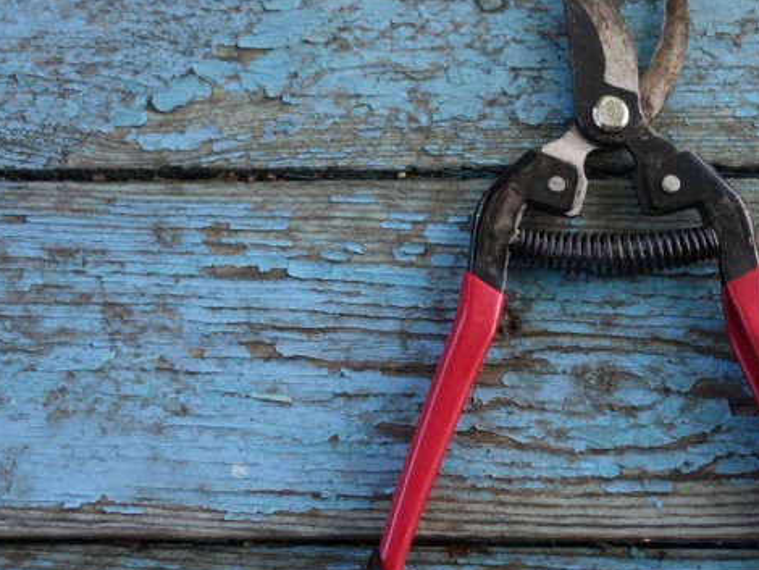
I'm curious how wide the coil spring near (616,249) is. (Unit: centimeters) Answer: 1.2
Where along the depth axis is the metal blade near (595,37), counting from the camera (centimeters)? Answer: 37.9
How far back from the lens is the coil spring near (616,249) (centimeters)? Answer: 36.1
How long is the coil spring near (616,249) in reality (centimeters)? Answer: 5.5
